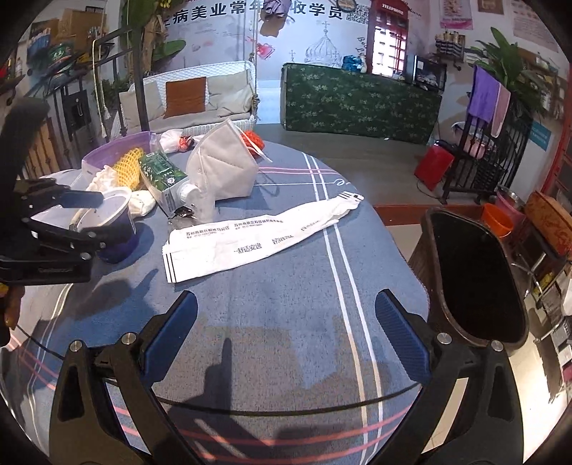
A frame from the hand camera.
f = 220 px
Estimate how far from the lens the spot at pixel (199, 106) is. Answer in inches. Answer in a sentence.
The z-distance from the camera to the spot at pixel (199, 106) is 57.4 inches.

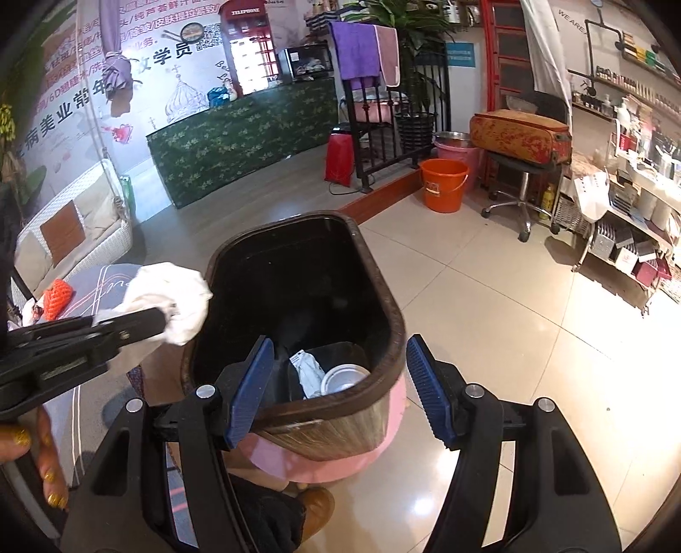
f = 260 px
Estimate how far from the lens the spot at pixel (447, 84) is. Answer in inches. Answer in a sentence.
The z-distance from the camera to the spot at pixel (447, 84) is 57.2 inches.

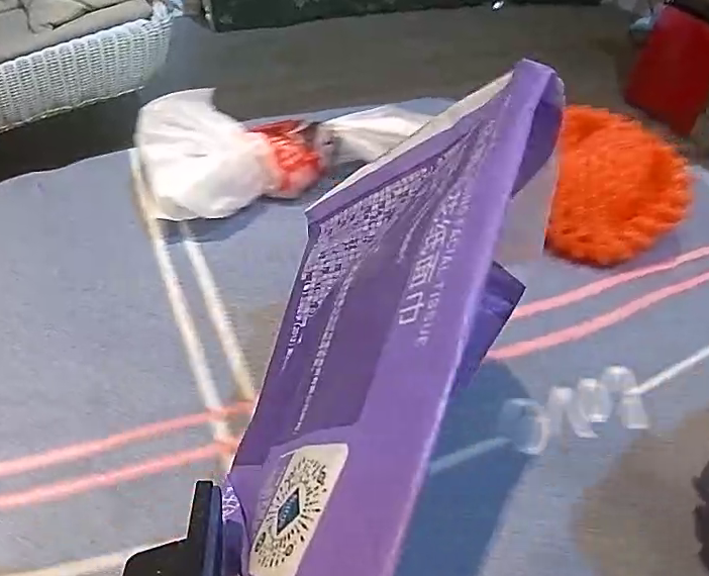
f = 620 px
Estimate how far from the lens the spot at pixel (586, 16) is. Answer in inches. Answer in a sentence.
The z-distance from the camera to the spot at pixel (586, 16) is 91.2 inches.

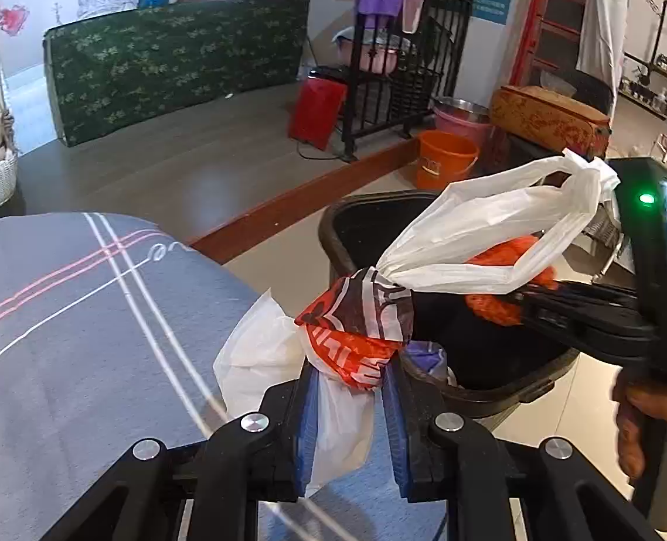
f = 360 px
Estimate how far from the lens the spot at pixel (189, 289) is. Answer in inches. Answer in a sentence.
The z-distance from the camera to the spot at pixel (189, 289) is 9.6 inches.

